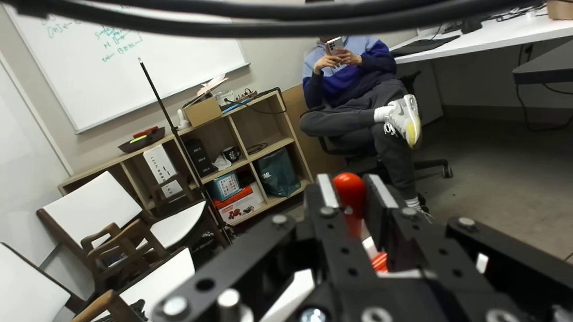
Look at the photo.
Which is nearest the camera out of the spoon located at 351,190 and point 425,302? Return JSON. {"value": "point 425,302"}
Which is nearest the camera out of point 25,273 and point 455,276? Return JSON. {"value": "point 455,276"}
Which is nearest the camera out of point 177,57 and point 37,306? Return JSON. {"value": "point 37,306"}
Which is nearest the camera out of point 360,281 and point 422,77? Return JSON. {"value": "point 360,281"}
how far apart point 360,281 and the spoon located at 351,190
In inches, please. Return JSON. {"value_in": 3.0}
